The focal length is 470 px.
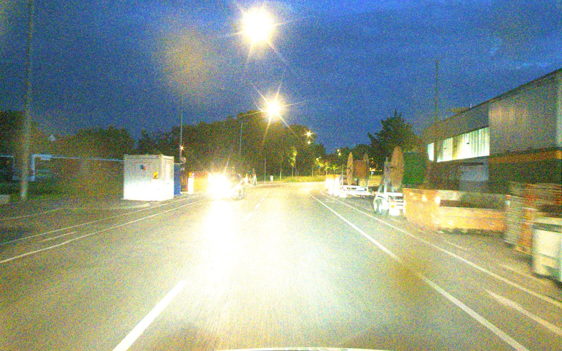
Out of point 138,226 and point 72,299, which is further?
point 138,226

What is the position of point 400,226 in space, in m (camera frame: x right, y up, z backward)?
(3.63, -1.63, -14.94)

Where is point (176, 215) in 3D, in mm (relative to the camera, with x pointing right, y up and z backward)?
(-4021, -1502, -17457)

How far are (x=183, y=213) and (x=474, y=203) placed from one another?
414 inches

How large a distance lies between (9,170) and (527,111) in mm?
50989

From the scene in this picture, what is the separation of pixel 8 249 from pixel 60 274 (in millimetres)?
3372

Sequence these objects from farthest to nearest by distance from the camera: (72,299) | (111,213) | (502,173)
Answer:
(502,173) → (111,213) → (72,299)

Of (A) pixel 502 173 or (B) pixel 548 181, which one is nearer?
(B) pixel 548 181

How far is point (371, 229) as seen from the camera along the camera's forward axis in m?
13.7

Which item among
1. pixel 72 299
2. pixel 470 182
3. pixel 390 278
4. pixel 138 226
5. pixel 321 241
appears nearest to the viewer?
pixel 72 299

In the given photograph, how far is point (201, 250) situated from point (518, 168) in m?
17.9

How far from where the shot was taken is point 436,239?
12.2 meters

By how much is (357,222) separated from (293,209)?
14.8 ft

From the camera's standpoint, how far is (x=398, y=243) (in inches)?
435

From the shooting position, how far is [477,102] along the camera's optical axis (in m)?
41.2

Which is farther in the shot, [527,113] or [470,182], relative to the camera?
[470,182]

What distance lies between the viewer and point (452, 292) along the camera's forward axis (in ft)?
21.8

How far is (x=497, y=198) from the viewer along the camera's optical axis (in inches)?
563

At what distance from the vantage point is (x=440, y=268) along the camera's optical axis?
8.32 m

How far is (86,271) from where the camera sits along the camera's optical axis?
7688 mm

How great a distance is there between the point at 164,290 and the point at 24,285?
2122 mm

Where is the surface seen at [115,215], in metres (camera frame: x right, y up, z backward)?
(-6.28, -1.52, -17.42)

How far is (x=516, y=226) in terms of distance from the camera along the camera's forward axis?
36.1 ft
